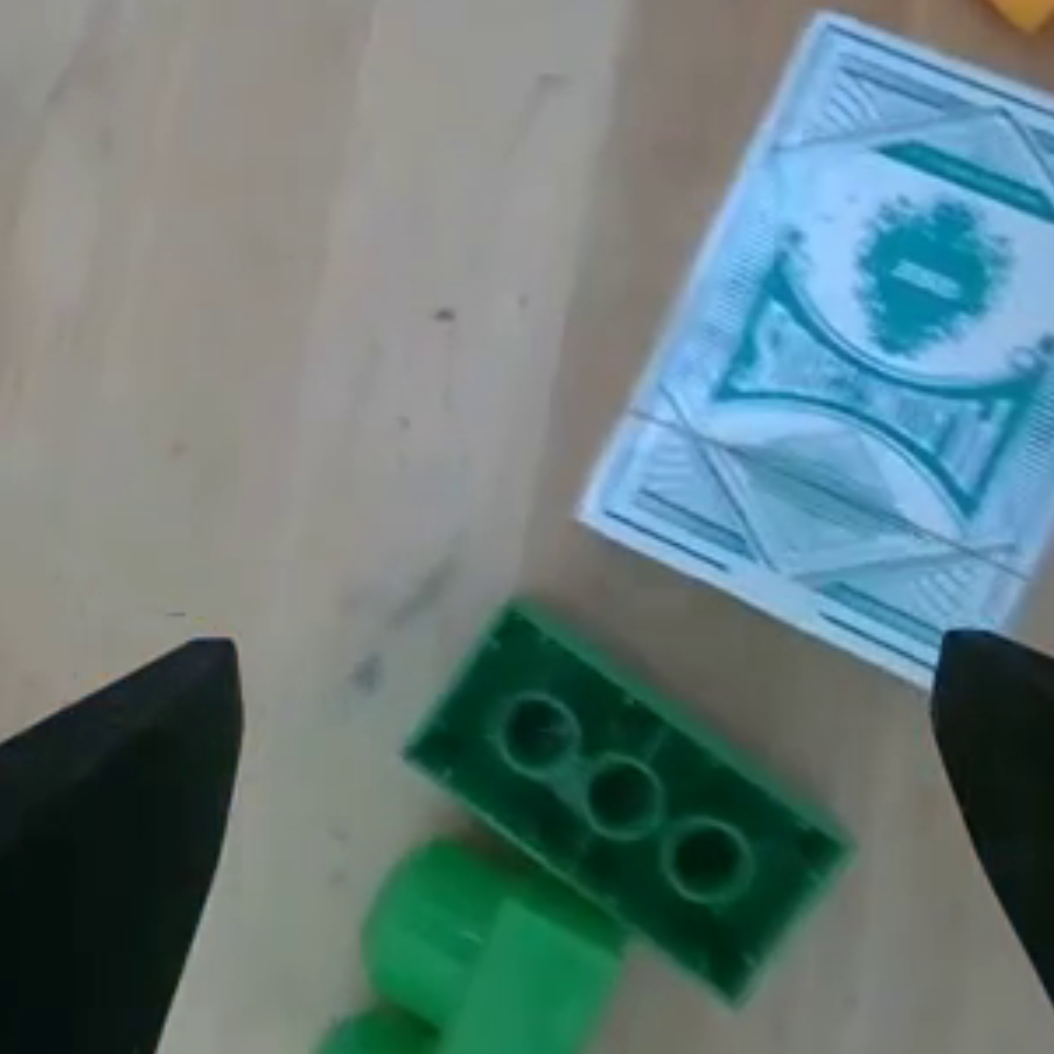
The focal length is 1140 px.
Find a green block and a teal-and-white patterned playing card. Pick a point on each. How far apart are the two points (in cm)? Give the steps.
Green block: at (600, 779), depth ≈ 17.7 cm
Teal-and-white patterned playing card: at (950, 232), depth ≈ 17.3 cm
Offset across the image ≈ 10.0 cm
Depth offset = 17.7 - 17.3 = 0.4 cm
Total distance = sqrt(offset across the image^2 + depth offset^2) = sqrt(10.0^2 + 0.4^2) = 10.0 cm
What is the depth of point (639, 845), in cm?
17.6
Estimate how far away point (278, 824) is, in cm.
20.8
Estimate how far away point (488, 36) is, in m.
0.208
